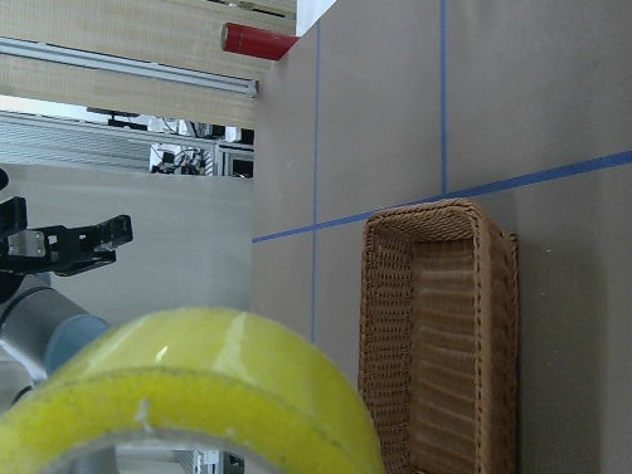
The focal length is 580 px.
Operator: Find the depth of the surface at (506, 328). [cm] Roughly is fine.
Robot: 54 cm.
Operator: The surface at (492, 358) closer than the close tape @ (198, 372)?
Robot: Nope.
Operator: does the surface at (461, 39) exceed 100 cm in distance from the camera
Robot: Nope.
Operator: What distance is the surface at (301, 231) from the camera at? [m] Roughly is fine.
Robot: 0.98 m.
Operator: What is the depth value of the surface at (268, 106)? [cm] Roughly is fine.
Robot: 116 cm.
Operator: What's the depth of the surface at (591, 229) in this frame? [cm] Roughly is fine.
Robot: 49 cm.
